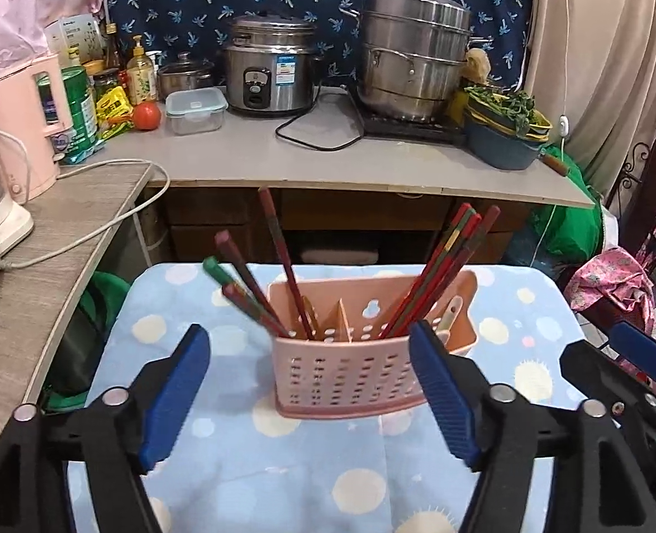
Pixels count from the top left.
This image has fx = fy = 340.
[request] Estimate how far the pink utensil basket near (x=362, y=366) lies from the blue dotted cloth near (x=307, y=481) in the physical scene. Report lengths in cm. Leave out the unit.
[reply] 13.6
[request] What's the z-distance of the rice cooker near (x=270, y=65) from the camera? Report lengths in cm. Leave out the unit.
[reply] 70.7
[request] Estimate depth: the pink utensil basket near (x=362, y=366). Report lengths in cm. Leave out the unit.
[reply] 26.5
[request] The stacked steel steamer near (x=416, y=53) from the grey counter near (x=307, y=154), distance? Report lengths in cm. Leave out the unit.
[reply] 34.4
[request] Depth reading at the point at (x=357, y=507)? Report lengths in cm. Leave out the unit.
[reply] 26.6
